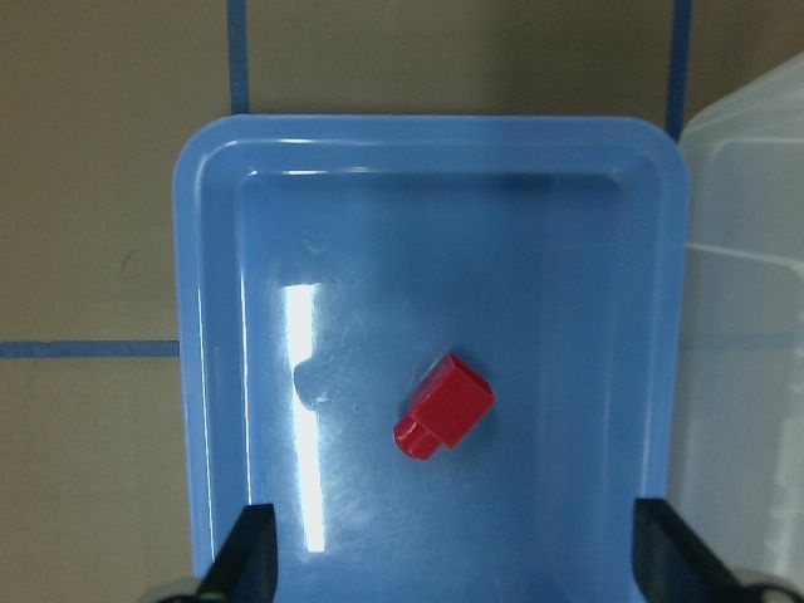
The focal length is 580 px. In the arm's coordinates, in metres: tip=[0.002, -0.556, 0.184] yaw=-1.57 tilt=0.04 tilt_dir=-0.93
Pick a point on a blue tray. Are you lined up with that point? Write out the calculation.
Blue tray: at (353, 248)
Spot straight below the gripper: (422, 380)
Offset right in the picture ≈ -0.036 m
Offset up in the picture ≈ 0.074 m
Picture right, in the arm's axes = (cos(yaw), sin(yaw)) = (cos(-1.57), sin(-1.57)) = (0.001, -1.000)
Picture up, in the arm's axes = (-sin(yaw), cos(yaw)) = (1.000, 0.001)
Move = offset right × picture right + offset up × picture up = -0.036 × (0.001, -1.000) + 0.074 × (1.000, 0.001) = (0.074, 0.036) m
New position = tip + move = (0.002, -0.556) + (0.074, 0.036) = (0.076, -0.520) m
Distance to move = √(0.074² + 0.036²) = 0.082 m
Lined up (within 0.02 m)? 0.082 ≥ 0.02, so no
